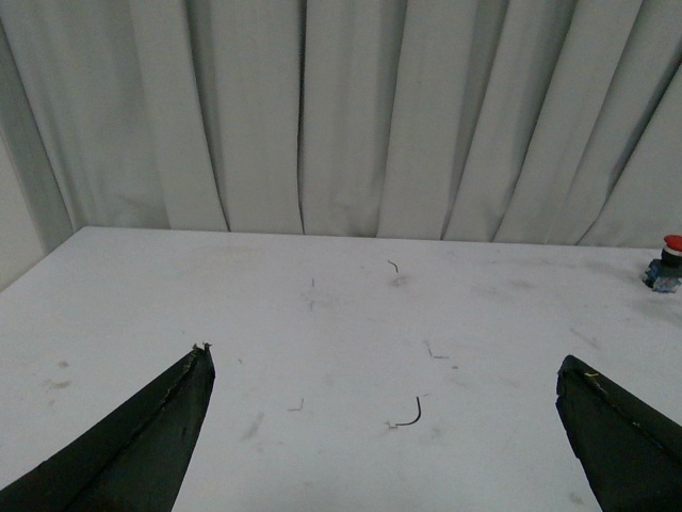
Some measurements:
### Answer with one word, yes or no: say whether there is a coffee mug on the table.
No

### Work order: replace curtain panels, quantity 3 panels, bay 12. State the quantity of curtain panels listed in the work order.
3 panels

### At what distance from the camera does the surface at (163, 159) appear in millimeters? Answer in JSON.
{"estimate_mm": 610}

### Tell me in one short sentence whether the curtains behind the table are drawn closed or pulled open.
The curtains are drawn closed.

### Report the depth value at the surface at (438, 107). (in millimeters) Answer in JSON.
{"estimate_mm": 560}

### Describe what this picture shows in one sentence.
Two dark gripper fingers reach over a scuffed, mostly bare white table, with a small red-topped object at the right edge and pale grey curtains behind.

